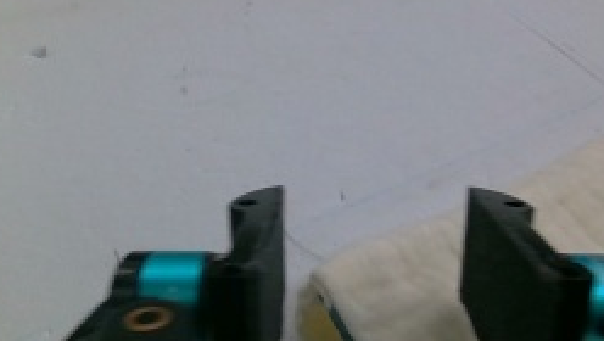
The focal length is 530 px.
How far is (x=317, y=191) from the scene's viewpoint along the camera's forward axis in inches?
6.35

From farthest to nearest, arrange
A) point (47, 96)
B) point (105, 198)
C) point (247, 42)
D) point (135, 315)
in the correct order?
point (247, 42) → point (47, 96) → point (105, 198) → point (135, 315)

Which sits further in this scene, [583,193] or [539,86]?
[539,86]

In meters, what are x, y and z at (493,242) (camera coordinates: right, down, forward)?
(0.033, 0.012, 0.089)

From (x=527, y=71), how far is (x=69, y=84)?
0.565ft

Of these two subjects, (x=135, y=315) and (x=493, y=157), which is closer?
(x=135, y=315)

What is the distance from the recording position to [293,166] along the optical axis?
16.8cm

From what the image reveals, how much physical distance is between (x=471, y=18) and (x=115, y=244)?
0.177 metres

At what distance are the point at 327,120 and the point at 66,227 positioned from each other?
8.8 centimetres

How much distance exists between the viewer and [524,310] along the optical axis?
3.03 inches

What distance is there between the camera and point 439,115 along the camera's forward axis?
0.188m

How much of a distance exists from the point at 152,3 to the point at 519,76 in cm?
15.4

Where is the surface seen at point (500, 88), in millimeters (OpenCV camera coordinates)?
(76, -31, 201)

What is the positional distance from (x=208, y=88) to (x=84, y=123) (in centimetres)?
4.3

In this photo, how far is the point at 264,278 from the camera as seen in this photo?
3.03 inches

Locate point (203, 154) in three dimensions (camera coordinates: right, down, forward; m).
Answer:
(-0.031, -0.005, 0.170)

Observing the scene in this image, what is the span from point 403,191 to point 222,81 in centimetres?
7.9

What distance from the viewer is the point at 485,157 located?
0.175 meters

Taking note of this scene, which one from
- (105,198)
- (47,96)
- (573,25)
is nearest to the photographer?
(105,198)

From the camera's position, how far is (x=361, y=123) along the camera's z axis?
0.184 m

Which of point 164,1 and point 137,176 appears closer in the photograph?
point 137,176

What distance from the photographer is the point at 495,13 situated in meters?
0.238

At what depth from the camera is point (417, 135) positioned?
0.592 ft
